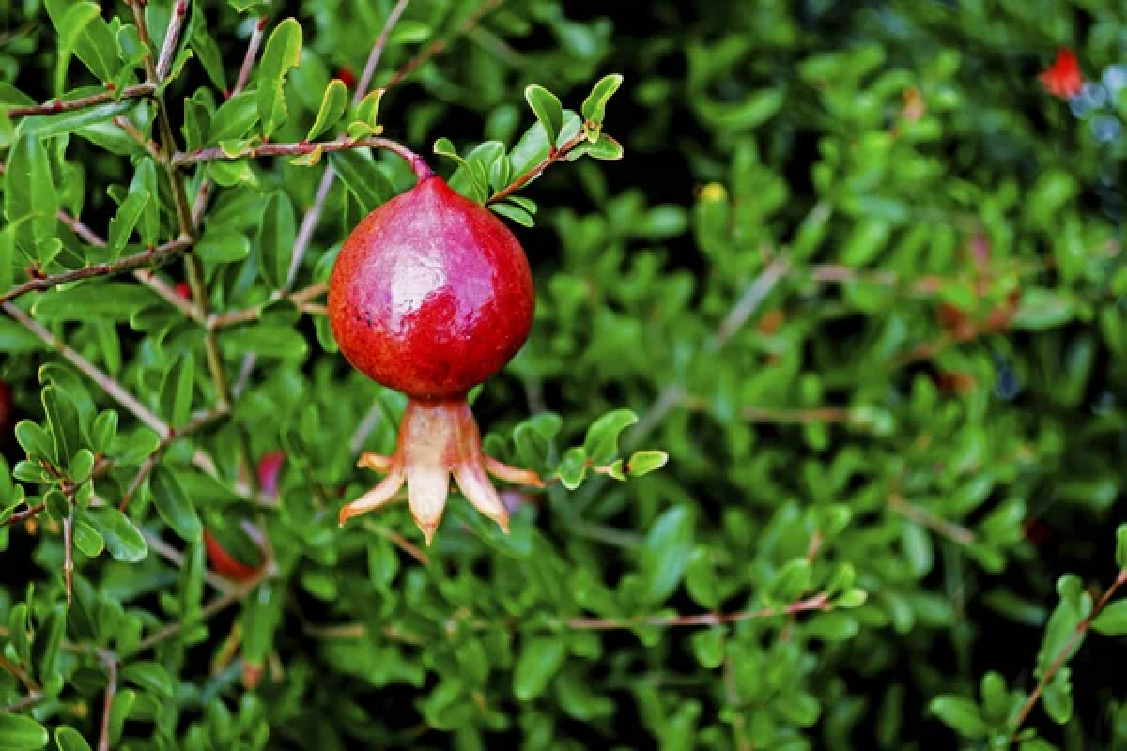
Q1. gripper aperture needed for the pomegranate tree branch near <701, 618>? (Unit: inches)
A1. 0.1 inches

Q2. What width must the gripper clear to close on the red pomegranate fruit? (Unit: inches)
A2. 1.5 inches

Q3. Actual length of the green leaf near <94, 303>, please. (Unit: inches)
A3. 1.1 inches

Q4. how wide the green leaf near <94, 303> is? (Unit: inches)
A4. 0.3 inches

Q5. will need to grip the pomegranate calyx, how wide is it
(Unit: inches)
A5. 1.5 inches

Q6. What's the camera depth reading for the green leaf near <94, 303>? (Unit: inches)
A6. 16.6 inches

